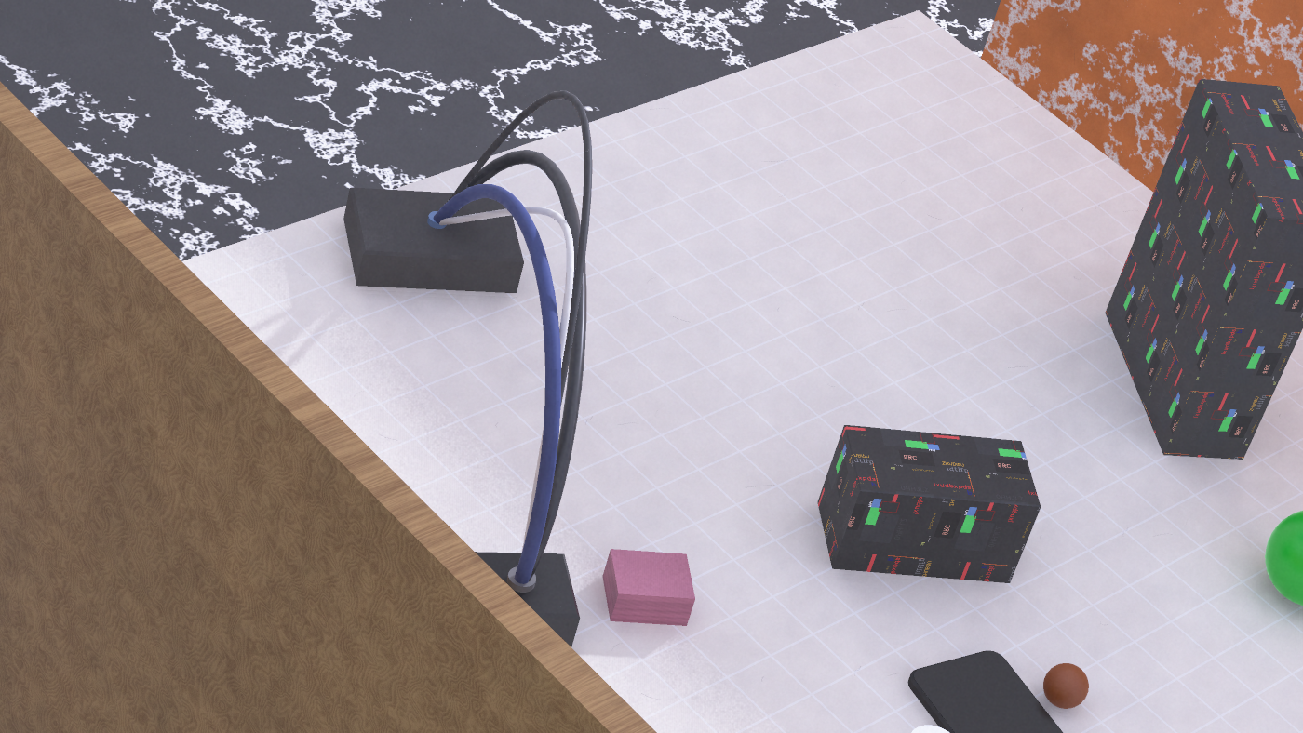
the box at (927, 504) size along longest axis	0.15m
the box at (927, 504)–the ball at (1066, 686) distance	0.15m
the block at (649, 587) grip opening	0.06m
the box at (927, 504) span across	0.09m
